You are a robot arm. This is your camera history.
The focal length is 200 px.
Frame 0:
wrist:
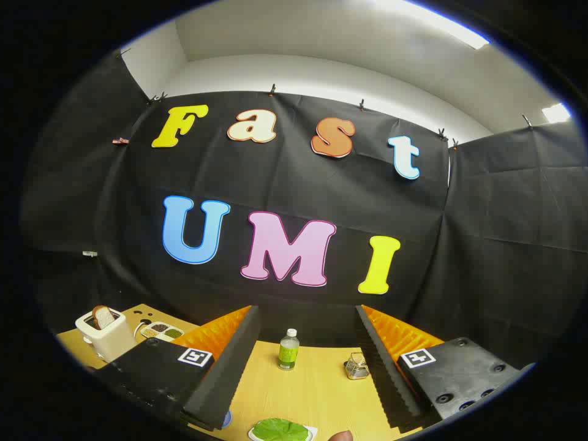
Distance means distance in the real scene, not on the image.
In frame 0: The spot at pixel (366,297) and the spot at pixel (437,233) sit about 0.508 meters from each other.
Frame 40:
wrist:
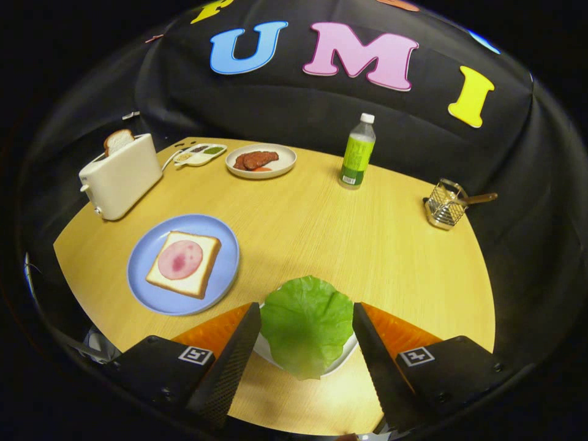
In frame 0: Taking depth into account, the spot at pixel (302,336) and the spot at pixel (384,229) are 0.657 meters apart.
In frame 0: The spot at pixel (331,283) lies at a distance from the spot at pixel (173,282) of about 0.713 meters.
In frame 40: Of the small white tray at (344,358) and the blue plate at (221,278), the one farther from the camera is the blue plate.
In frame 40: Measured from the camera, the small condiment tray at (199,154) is 0.586 meters away.
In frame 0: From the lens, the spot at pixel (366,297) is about 0.775 meters away.
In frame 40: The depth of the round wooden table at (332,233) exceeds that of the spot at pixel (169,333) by 0.159 meters.
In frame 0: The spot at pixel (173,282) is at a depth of 0.767 meters.
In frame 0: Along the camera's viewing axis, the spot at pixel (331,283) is 0.775 meters out.
